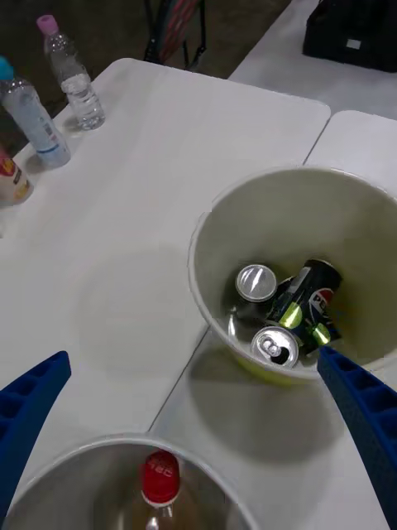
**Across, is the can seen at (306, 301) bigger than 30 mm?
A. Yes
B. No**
A. Yes

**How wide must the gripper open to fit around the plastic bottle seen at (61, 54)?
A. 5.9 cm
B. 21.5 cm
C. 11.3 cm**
A. 5.9 cm

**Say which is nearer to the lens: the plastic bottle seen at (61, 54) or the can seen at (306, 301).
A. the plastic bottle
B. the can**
B. the can

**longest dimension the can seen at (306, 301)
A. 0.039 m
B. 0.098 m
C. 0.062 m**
B. 0.098 m

